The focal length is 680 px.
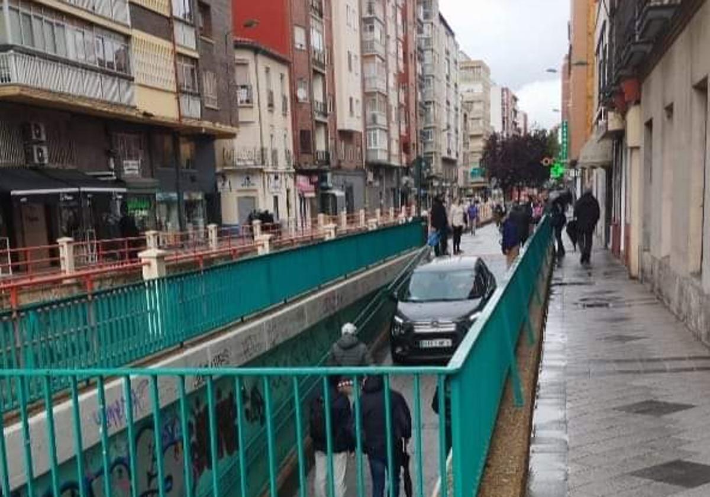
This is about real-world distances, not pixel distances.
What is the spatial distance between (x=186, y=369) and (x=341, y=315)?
40.9ft

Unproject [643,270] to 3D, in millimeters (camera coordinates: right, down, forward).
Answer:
(5869, 451, 13898)

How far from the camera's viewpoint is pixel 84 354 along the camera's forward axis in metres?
7.40

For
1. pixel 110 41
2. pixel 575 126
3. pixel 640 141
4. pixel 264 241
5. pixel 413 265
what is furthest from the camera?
pixel 575 126

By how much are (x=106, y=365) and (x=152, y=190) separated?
23.6m

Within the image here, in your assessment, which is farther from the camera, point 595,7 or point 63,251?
point 595,7

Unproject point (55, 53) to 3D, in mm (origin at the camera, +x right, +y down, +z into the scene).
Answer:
(-10324, -6716, 23531)

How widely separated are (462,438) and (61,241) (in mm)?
15111

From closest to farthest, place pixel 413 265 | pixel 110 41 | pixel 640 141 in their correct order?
pixel 640 141 < pixel 413 265 < pixel 110 41

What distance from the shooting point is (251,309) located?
1124cm

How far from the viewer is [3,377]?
466cm

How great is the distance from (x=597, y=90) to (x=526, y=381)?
923 inches

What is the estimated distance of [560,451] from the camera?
5316 millimetres

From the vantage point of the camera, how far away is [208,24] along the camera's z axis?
35969mm

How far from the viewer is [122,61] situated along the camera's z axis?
2767cm

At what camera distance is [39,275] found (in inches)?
610

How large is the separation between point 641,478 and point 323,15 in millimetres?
50984

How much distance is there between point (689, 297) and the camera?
923 centimetres

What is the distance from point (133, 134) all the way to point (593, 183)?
73.9ft

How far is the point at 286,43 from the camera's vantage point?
46.3 meters

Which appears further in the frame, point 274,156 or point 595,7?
point 274,156

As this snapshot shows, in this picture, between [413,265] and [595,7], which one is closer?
[413,265]

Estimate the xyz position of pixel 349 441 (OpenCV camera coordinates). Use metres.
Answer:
(-0.04, 1.49, 5.27)
